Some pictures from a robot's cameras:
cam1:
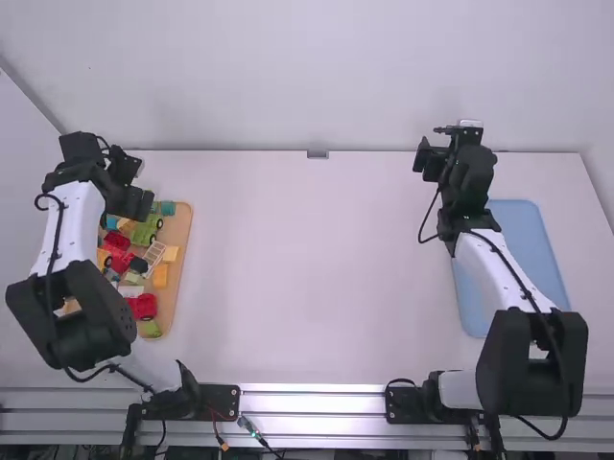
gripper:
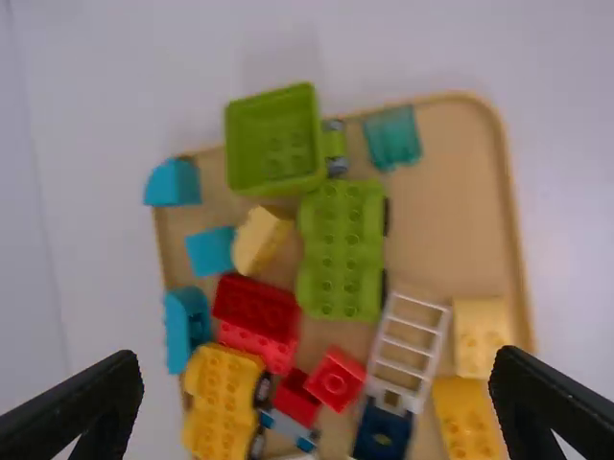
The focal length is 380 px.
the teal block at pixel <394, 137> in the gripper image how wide 3.4 cm.
